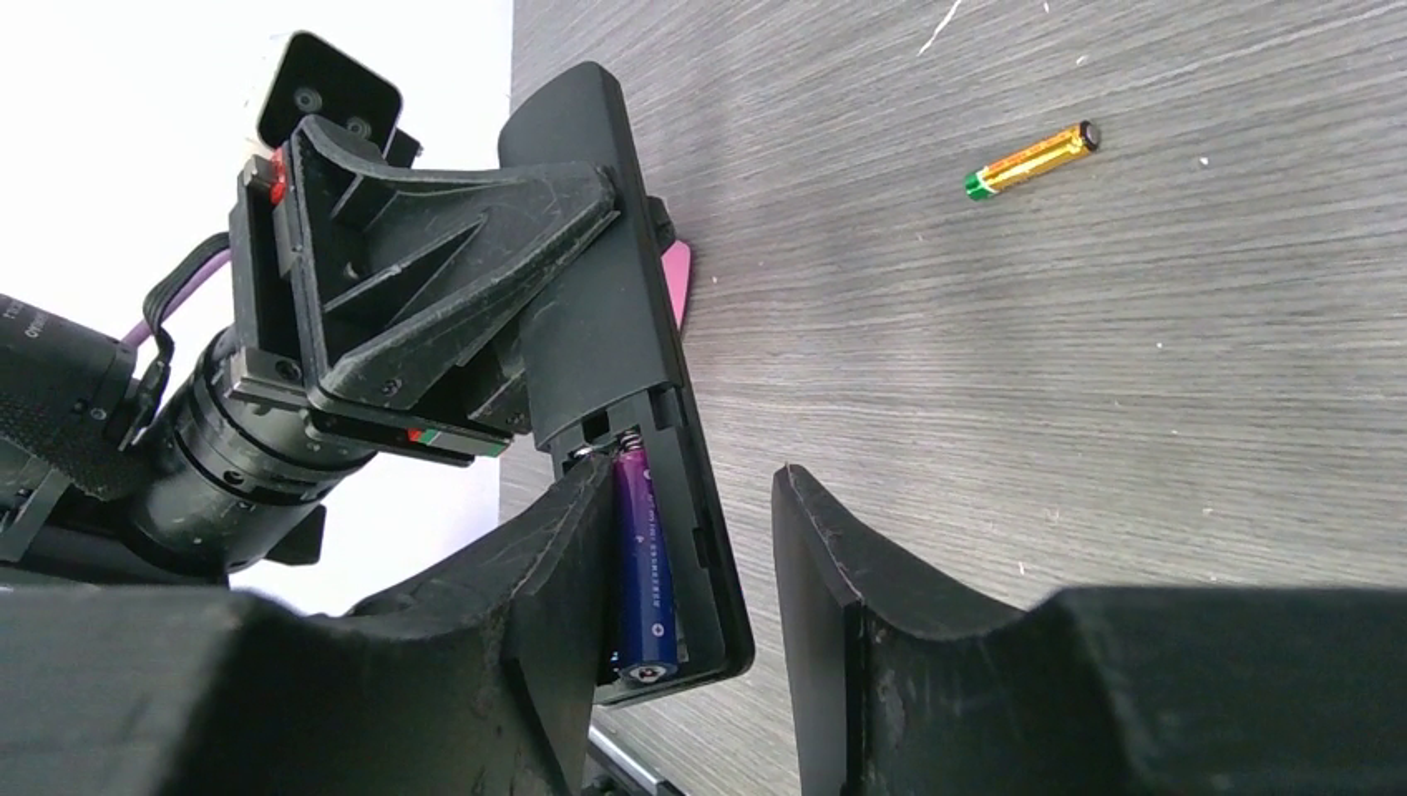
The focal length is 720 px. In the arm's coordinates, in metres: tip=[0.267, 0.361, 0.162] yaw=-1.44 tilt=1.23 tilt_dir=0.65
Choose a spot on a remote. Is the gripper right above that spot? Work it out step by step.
Remote: at (639, 315)
Going straight down, the gripper lands at: (692, 482)
Offset right in the image ~ -0.003 m
Offset up in the image ~ 0.034 m
Image right, in the arm's axes = (cos(yaw), sin(yaw)) = (cos(-1.44), sin(-1.44)) = (0.130, -0.991)
Image up, in the arm's axes = (-sin(yaw), cos(yaw)) = (0.991, 0.130)
Move = offset right * image right + offset up * image up = -0.003 * (0.130, -0.991) + 0.034 * (0.991, 0.130) = (0.033, 0.007) m
New position = tip + move = (0.267, 0.361) + (0.033, 0.007) = (0.300, 0.368) m
Length of the move = sqrt(0.033**2 + 0.007**2) = 0.034 m
Lined up (within 0.02 m)? 0.034 >= 0.02, so no
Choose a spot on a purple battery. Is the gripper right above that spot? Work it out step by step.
Purple battery: at (647, 563)
Going straight down, the gripper lands at: (692, 482)
Offset right in the image ~ 0.011 m (measured in the arm's xy plane; from this camera angle, the point appears left of the landing spot)
Offset up in the image ~ -0.015 m
Image right, in the arm's axes = (cos(yaw), sin(yaw)) = (cos(-1.44), sin(-1.44)) = (0.130, -0.991)
Image up, in the arm's axes = (-sin(yaw), cos(yaw)) = (0.991, 0.130)
Move = offset right * image right + offset up * image up = 0.011 * (0.130, -0.991) + (-0.015) * (0.991, 0.130) = (-0.013, -0.013) m
New position = tip + move = (0.267, 0.361) + (-0.013, -0.013) = (0.254, 0.348) m
Length of the move = sqrt((-0.013)**2 + (-0.013)**2) = 0.018 m
Lined up (within 0.02 m)? 0.018 < 0.02, so yes
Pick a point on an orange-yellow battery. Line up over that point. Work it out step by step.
Orange-yellow battery: at (1032, 161)
Going straight down, the gripper lands at: (692, 482)
Offset right in the image ~ 0.002 m
Offset up in the image ~ 0.101 m
Image right, in the arm's axes = (cos(yaw), sin(yaw)) = (cos(-1.44), sin(-1.44)) = (0.130, -0.991)
Image up, in the arm's axes = (-sin(yaw), cos(yaw)) = (0.991, 0.130)
Move = offset right * image right + offset up * image up = 0.002 * (0.130, -0.991) + 0.101 * (0.991, 0.130) = (0.100, 0.011) m
New position = tip + move = (0.267, 0.361) + (0.100, 0.011) = (0.367, 0.372) m
Length of the move = sqrt(0.100**2 + 0.011**2) = 0.101 m
Lined up before moving (within 0.02 m)? 0.101 >= 0.02, so no
